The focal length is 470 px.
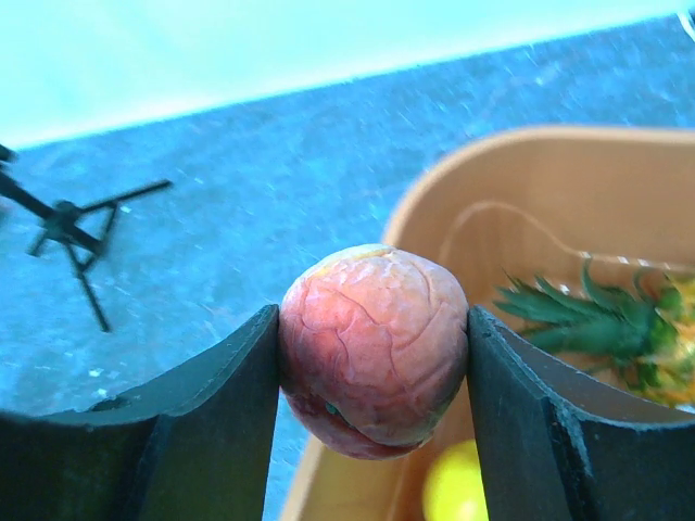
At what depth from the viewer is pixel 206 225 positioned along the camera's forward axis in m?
0.520

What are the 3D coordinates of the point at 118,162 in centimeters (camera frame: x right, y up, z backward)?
(-29.7, 12.8, -63.2)

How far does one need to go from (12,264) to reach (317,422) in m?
0.614

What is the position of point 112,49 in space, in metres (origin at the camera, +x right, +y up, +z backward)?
(-0.290, 0.262, -0.599)

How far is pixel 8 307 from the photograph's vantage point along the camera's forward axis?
1.823ft

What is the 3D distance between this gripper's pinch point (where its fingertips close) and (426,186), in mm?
107

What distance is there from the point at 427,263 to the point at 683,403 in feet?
0.590

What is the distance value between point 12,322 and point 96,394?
0.170 meters

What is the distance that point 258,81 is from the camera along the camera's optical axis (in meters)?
0.609

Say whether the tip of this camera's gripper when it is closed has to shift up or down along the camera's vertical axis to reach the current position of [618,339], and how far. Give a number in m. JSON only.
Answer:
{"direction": "down", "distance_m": 0.028}

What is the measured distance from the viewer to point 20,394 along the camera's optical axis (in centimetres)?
48.4

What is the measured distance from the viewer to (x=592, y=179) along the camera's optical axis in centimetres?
24.0

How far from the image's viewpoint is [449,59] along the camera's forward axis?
1.743 ft

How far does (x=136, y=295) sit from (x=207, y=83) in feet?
0.979

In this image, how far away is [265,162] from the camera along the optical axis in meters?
0.541

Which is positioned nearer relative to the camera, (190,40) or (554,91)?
(554,91)

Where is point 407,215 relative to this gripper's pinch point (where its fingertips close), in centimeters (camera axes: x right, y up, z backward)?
(2.1, 4.0, -8.2)

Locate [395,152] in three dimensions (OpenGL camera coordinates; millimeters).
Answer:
(51, 112, -485)

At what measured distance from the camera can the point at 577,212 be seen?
0.265m

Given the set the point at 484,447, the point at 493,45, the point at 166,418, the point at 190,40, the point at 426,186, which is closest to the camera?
the point at 166,418

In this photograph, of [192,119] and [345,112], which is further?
[192,119]

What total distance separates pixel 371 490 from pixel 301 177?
0.350 metres

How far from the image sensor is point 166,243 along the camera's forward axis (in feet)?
1.724

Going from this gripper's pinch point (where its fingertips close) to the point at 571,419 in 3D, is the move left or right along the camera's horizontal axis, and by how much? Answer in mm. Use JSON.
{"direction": "right", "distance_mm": 21}

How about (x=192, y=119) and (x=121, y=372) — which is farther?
(x=192, y=119)

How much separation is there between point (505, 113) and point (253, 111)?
0.309 metres

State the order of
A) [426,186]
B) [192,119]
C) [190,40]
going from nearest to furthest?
1. [426,186]
2. [190,40]
3. [192,119]
